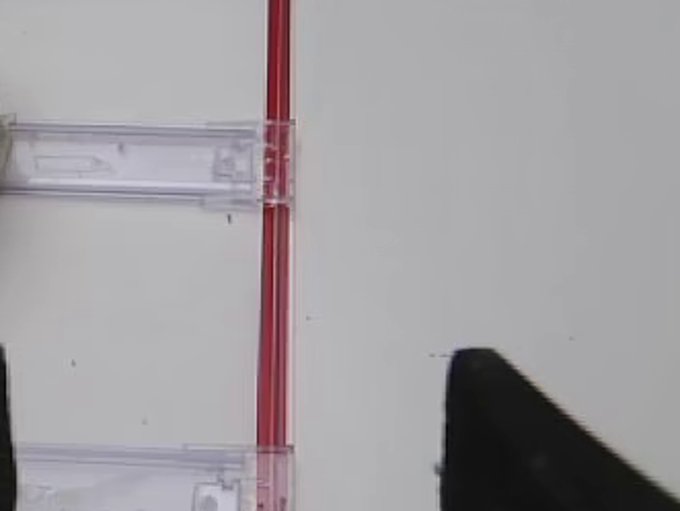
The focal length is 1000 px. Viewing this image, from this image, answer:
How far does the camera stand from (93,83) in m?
0.398

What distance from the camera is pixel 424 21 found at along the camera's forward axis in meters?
0.428

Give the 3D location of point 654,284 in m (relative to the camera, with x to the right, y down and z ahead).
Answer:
(0.111, 0.009, 0.377)

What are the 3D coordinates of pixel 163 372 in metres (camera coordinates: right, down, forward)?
(-0.060, 0.040, 0.341)

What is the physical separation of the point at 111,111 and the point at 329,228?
0.331 ft

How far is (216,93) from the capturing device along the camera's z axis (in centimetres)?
40.0

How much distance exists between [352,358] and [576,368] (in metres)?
0.075

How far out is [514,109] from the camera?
0.410 m

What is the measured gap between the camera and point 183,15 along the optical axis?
1.375 feet

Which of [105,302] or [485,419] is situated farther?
[105,302]

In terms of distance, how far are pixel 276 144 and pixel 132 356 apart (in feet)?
0.329

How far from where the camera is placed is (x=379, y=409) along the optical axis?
0.342m

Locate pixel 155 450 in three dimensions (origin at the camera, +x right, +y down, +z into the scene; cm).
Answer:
(-6.0, 6.3, 32.8)

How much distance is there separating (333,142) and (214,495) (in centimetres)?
14.2

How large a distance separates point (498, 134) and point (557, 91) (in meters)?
0.036

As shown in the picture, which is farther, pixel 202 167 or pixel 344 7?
pixel 344 7

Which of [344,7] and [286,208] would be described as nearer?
[286,208]

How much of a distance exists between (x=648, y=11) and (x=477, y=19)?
0.074m

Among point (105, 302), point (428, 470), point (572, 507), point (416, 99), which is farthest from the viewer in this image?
point (416, 99)

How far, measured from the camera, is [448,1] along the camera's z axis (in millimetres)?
437

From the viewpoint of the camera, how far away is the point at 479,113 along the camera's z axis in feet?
1.332

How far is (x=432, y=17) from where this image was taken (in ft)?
1.412

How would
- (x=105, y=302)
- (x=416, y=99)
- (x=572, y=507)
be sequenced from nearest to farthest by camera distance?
(x=572, y=507), (x=105, y=302), (x=416, y=99)
